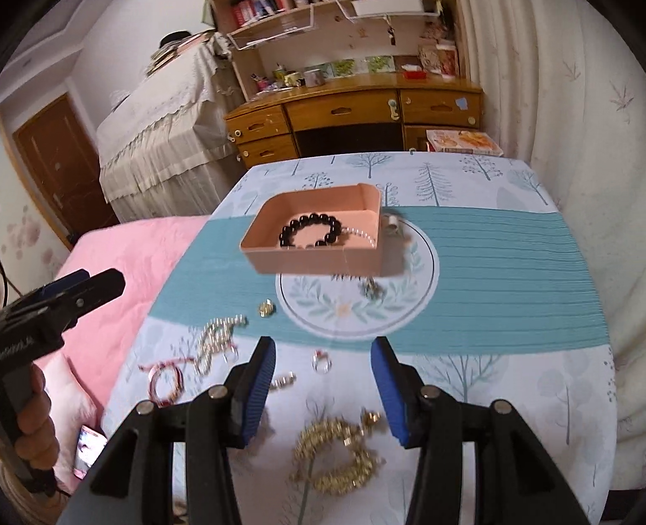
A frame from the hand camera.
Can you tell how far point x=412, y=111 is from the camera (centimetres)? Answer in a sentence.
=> The distance from the camera to point x=412, y=111 is 85.1 cm.
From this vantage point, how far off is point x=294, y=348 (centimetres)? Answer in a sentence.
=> From the viewpoint of this photo, point x=294, y=348 is 25.5 cm away.
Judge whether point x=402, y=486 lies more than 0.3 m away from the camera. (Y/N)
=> N.
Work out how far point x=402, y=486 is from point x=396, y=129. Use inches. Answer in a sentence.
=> The segment joining point x=402, y=486 and point x=396, y=129 has a length of 47.3 in.
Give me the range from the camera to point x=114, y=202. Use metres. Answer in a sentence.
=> Seen from the camera, point x=114, y=202 lies at a depth of 1.661 m.
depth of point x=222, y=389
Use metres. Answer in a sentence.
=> Measured from the camera, point x=222, y=389 is 0.075 m away.
